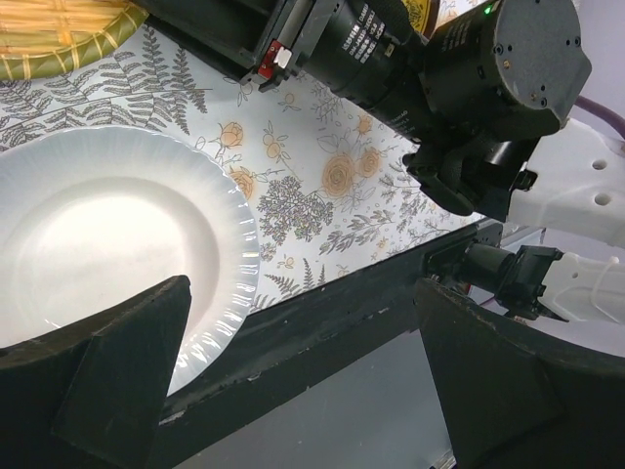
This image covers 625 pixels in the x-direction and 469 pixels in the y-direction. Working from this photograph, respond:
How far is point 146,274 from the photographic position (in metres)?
0.260

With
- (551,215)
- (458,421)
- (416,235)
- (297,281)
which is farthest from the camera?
(416,235)

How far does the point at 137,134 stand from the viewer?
0.204 m

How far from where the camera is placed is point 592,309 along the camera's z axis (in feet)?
1.258

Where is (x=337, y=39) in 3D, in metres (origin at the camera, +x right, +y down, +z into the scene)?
(0.018, -0.108, 0.207)

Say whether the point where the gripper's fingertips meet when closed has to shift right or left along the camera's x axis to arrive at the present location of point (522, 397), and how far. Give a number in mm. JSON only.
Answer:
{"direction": "right", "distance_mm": 45}

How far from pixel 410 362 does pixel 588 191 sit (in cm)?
39.3

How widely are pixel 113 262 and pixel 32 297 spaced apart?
47mm

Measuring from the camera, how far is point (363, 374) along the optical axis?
48.8 cm

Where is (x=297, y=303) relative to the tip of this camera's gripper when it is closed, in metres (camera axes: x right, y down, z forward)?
(-0.006, 0.045, 0.225)

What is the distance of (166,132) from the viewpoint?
248mm

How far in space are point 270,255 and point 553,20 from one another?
24.4cm

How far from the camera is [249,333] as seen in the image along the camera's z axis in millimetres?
346

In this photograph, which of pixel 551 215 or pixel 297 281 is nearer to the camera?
pixel 551 215

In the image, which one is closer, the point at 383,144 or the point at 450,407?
the point at 450,407

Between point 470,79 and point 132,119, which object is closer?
point 470,79

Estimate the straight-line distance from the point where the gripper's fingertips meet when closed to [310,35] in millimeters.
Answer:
128

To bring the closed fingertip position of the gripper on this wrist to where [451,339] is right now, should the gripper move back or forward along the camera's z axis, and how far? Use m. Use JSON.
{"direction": "back", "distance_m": 0.037}

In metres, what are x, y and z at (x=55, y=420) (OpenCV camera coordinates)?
(-0.046, 0.033, 0.069)

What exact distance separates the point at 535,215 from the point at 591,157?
4.6cm

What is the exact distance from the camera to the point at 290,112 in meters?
0.304

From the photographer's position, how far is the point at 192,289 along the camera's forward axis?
27.7 cm

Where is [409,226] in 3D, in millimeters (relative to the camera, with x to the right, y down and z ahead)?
(124, -14, 453)

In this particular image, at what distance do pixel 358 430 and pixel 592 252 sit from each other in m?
0.530

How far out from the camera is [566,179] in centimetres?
23.2

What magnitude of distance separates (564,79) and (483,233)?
42.1cm

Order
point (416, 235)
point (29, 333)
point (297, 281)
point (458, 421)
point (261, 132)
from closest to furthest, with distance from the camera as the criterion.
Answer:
1. point (458, 421)
2. point (29, 333)
3. point (261, 132)
4. point (297, 281)
5. point (416, 235)
